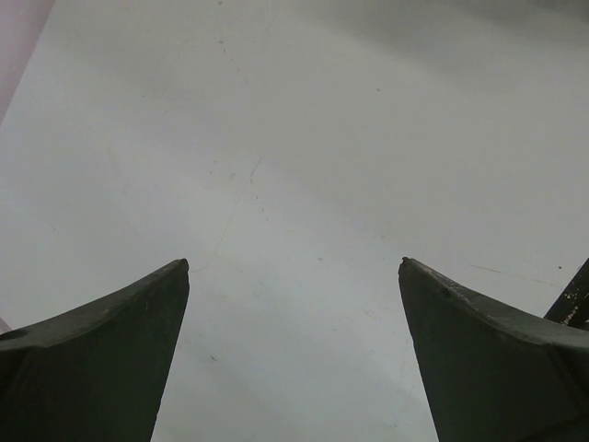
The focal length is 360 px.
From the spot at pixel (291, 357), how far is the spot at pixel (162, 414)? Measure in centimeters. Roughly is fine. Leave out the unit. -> 18
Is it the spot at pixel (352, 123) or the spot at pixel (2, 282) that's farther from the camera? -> spot at pixel (2, 282)
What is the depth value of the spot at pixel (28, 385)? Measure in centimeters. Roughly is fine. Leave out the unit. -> 6
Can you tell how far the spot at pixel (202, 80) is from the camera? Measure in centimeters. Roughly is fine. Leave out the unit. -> 42
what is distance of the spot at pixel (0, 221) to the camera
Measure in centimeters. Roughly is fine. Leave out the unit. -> 52
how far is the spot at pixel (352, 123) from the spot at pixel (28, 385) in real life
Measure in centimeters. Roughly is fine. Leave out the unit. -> 34
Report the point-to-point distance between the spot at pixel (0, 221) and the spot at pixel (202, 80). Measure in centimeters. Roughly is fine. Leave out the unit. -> 37
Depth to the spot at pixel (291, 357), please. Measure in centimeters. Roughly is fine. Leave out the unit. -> 38
